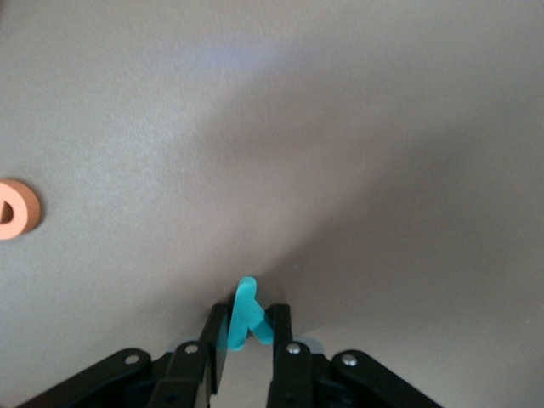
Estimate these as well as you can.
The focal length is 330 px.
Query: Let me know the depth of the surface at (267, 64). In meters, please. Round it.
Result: About 0.14m.
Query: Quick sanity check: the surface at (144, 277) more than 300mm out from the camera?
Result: No
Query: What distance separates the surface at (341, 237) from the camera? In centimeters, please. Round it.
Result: It's about 15cm away.
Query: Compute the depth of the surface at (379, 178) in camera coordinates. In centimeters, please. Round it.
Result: It's roughly 15cm from the lens.
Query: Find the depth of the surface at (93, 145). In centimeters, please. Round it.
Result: Approximately 14cm.
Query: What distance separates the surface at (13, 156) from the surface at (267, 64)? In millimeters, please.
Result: It comes to 117mm.
